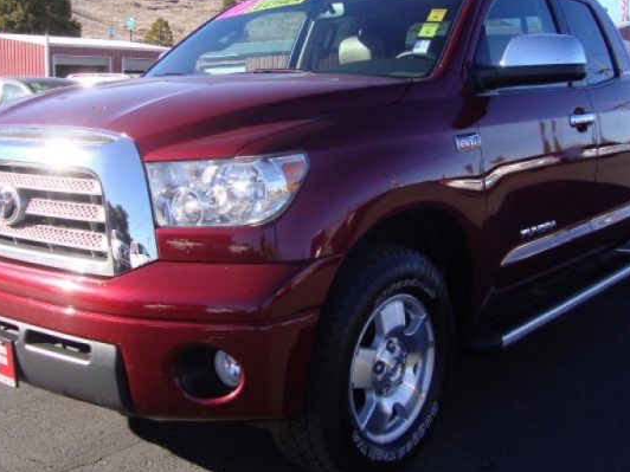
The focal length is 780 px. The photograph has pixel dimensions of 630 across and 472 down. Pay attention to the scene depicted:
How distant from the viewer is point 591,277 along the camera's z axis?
4.53 metres

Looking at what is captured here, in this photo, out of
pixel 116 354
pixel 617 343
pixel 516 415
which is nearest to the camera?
pixel 116 354

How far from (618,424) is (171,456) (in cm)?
196

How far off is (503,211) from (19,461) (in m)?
2.23

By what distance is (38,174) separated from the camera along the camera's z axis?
106 inches

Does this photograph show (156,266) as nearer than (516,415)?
Yes

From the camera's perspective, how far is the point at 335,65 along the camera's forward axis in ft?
11.8

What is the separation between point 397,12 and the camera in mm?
3678

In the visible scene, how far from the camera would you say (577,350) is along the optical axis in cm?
447

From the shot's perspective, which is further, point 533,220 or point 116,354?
point 533,220

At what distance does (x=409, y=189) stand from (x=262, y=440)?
1289mm

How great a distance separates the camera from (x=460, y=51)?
331 centimetres

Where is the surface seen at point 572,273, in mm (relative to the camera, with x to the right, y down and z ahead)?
(1448, 213, 4357)

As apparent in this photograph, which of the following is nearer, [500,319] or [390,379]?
[390,379]

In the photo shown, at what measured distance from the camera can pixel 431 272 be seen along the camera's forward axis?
296 cm

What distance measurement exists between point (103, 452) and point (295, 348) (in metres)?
1.22

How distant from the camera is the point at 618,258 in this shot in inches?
196

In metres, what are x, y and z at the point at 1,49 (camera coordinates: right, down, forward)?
(-14.67, -8.77, 36.65)

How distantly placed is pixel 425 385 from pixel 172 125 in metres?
1.41

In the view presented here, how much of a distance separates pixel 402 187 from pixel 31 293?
1.31 metres

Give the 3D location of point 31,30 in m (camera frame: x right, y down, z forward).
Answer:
(-18.98, -13.80, 52.32)

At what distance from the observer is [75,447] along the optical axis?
3.23m

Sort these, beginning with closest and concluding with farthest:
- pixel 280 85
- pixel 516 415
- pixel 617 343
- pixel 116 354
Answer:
1. pixel 116 354
2. pixel 280 85
3. pixel 516 415
4. pixel 617 343
